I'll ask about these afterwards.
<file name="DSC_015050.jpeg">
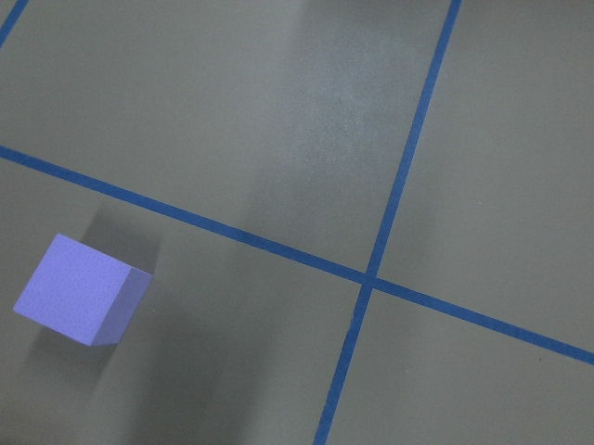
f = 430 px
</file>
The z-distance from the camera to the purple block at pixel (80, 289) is 12.0 inches.
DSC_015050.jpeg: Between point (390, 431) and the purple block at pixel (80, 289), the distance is 10.6 inches.
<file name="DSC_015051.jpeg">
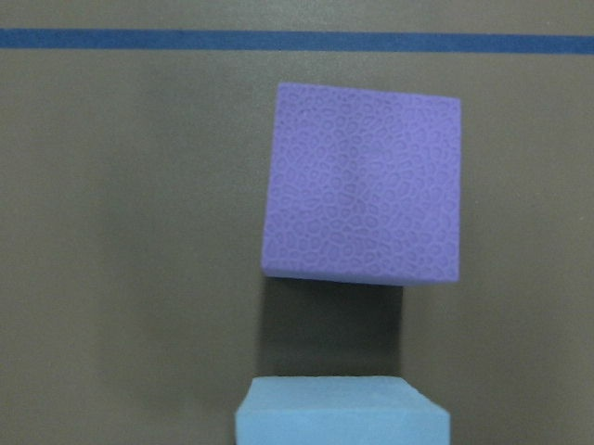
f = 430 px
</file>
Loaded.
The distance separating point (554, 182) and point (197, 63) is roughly 7.1 inches.
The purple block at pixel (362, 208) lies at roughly 5.3 inches from the camera.
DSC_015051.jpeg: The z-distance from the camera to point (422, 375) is 7.3 inches.
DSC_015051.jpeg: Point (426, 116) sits 5.6 inches from the camera.
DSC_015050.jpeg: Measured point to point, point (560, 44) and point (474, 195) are 7.9 inches apart.
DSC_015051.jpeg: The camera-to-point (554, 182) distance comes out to 8.0 inches.
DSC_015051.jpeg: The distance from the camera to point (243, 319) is 7.3 inches.
